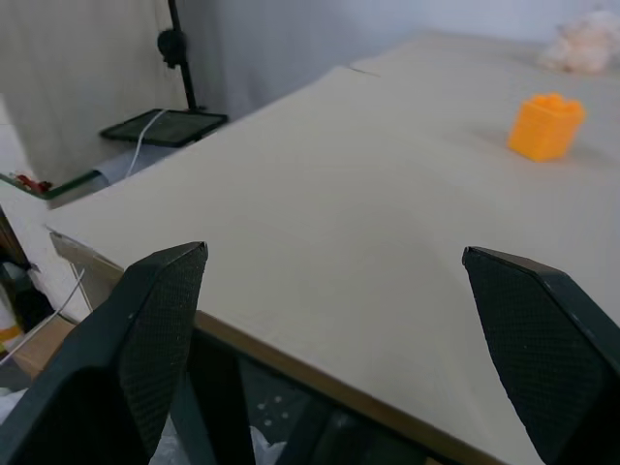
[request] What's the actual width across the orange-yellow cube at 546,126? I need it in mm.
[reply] 51 millimeters
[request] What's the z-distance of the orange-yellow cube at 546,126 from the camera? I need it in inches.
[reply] 12.0 inches
